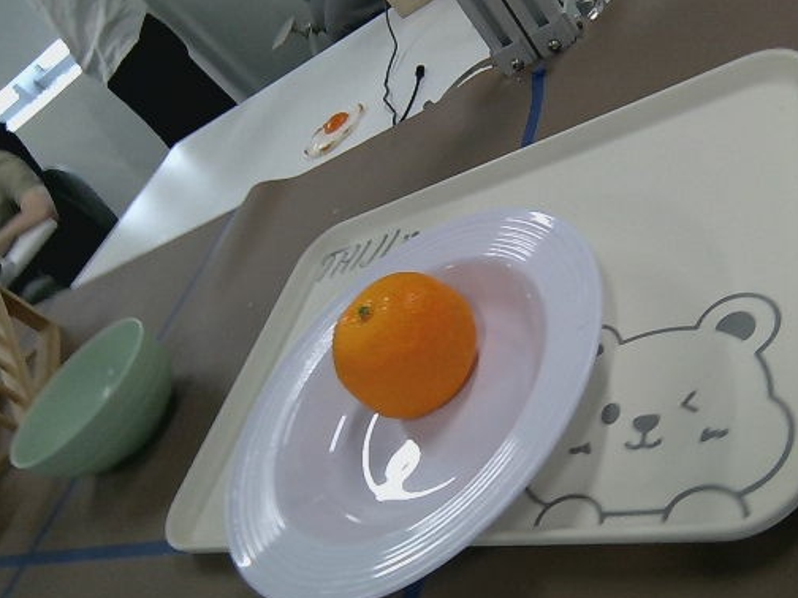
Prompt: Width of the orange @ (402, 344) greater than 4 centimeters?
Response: yes

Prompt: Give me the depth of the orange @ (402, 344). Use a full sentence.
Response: Looking through the camera, the orange @ (402, 344) is about 35.4 centimeters away.

